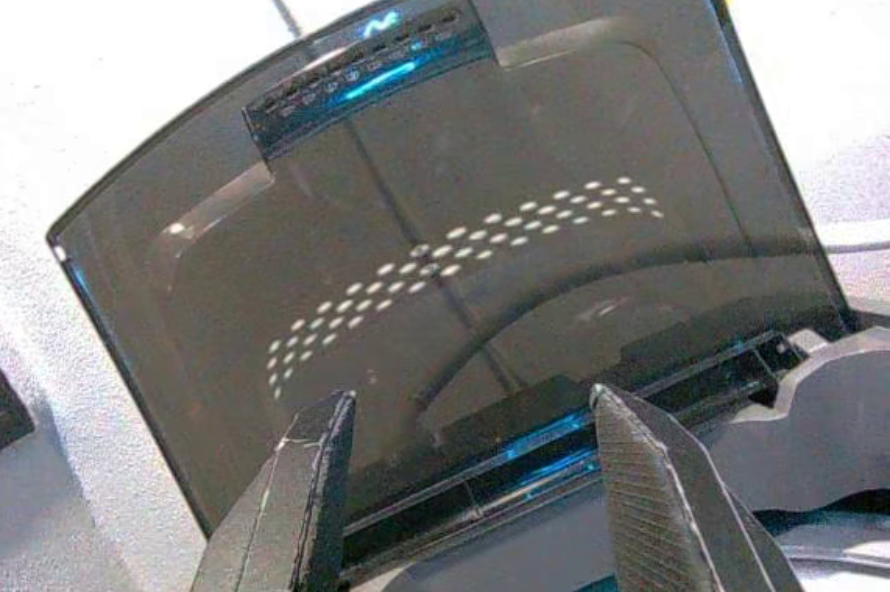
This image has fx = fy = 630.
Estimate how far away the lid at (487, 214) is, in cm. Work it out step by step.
Physical span: about 41.0 cm
Edges: (115, 358), (761, 110)
Span in the image = sqrt((761 - 115)^2 + (358 - 110)^2) = 692 px
Depth = focal length * physical span / span in the image = 630 * 41.0 / 692 = 37.3 cm
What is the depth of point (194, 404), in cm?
38.3
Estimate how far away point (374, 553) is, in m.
0.396
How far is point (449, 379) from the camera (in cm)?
39.1
